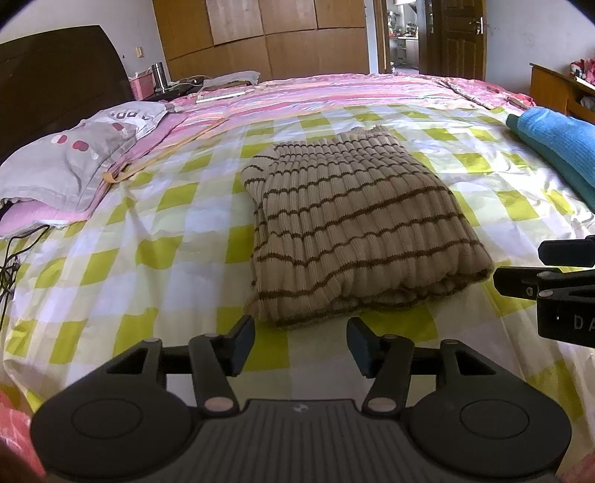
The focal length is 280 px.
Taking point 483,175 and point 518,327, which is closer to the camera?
point 518,327

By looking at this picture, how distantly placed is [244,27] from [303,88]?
150.8 cm

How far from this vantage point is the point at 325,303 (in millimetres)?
181

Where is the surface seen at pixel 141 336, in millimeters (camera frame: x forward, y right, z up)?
(205, -137, -68)

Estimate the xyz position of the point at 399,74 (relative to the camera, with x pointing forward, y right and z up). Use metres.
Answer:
(1.056, 0.483, 0.879)

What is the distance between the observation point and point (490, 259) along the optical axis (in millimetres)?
173

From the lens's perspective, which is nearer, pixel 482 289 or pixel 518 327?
pixel 518 327

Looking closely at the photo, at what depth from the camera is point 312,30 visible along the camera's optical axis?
1.681 metres

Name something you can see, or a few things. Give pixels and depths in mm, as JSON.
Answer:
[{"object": "grey pillow", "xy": [82, 152], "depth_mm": 409}, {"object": "pink quilt", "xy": [335, 93], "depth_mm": 765}, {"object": "checked bedsheet", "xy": [167, 230], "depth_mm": 310}]

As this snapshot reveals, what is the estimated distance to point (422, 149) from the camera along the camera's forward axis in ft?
1.275

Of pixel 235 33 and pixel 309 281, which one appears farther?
pixel 235 33

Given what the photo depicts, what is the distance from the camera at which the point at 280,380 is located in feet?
0.584

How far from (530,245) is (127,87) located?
1701 millimetres

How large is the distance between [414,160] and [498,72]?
8.703 ft

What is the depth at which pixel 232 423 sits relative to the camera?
0.053 meters

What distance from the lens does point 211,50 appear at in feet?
5.652

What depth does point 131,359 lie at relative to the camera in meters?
0.076

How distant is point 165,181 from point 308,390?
0.396m
